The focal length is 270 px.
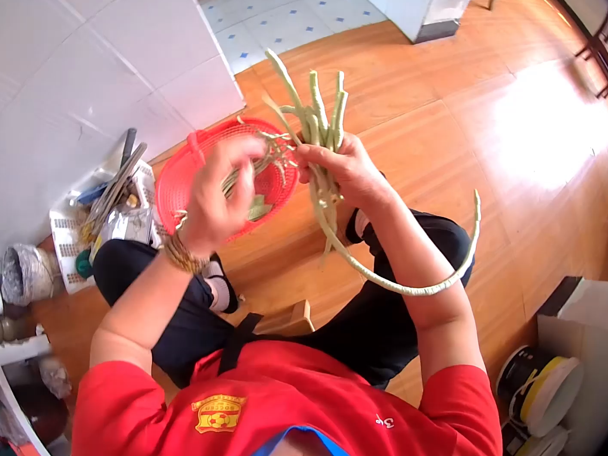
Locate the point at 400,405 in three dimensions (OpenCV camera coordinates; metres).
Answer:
(0.109, 0.186, 0.221)

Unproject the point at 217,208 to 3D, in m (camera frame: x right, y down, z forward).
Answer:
(-0.085, -0.019, 0.253)

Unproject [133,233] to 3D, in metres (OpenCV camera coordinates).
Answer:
(-0.469, 0.020, 0.626)

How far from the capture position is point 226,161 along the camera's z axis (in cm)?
24.0

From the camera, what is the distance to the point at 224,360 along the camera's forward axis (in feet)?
1.21

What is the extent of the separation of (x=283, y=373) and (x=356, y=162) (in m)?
0.27

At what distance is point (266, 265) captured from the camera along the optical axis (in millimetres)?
796

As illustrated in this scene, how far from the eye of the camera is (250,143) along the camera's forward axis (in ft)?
0.87

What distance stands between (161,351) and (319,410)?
1.122 ft

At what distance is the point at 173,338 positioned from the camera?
41.3 centimetres

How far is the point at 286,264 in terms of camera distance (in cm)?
79.9

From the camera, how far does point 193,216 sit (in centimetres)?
25.4

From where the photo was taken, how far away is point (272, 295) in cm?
79.7

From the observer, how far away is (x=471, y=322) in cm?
27.6
